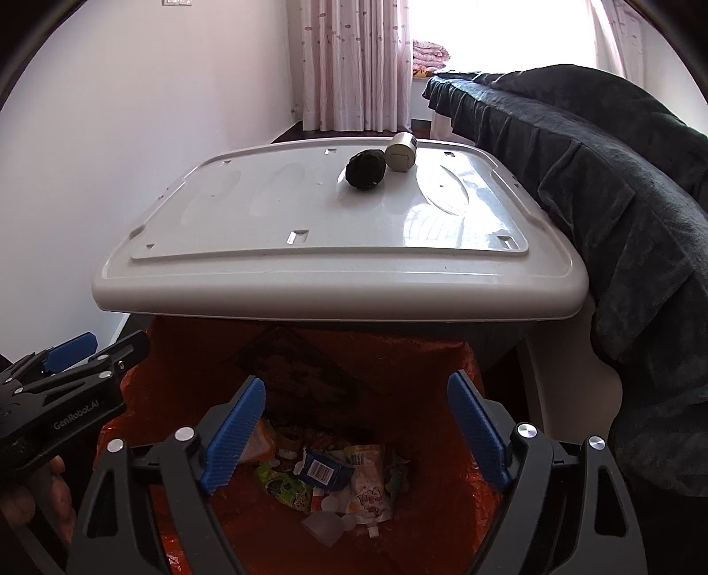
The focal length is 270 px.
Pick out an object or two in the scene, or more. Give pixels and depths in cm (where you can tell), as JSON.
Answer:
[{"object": "small pale cylinder", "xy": [402, 151], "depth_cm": 35.8}, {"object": "orange-lined trash bin", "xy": [425, 354], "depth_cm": 24.4}, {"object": "blue barcoded packet", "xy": [323, 470], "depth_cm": 35.8}, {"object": "dark rumpled blanket", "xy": [611, 186]}]

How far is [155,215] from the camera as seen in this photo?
34.7cm

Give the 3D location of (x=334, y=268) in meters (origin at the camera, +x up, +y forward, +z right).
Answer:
(0.034, 0.239, -0.020)

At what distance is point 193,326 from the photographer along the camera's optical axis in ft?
0.893

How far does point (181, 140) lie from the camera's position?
65.7 centimetres

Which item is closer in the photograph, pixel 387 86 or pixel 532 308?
pixel 532 308

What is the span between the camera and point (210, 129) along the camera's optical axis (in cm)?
79.7

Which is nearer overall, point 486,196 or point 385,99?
point 486,196

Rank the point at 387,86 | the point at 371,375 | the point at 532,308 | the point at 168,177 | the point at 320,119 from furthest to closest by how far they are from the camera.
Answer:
the point at 320,119
the point at 387,86
the point at 168,177
the point at 371,375
the point at 532,308

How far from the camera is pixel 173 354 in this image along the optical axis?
287mm

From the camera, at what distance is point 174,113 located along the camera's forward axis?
57.0 centimetres

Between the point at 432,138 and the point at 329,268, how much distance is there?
1.446m

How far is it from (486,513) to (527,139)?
512mm

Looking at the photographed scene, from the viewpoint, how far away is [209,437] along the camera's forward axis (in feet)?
0.221

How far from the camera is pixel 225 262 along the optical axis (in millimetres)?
255

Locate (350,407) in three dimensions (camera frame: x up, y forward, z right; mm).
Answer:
(-135, 350, -9)

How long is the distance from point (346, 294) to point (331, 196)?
0.180m

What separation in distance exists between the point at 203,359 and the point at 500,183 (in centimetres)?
51.4
